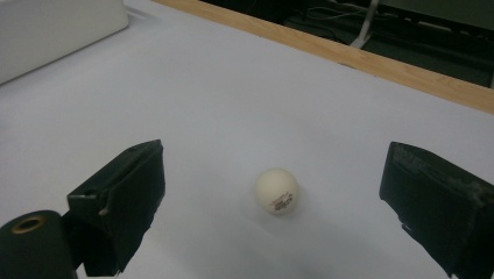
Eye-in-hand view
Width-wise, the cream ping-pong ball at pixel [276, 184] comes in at 0.04 metres.
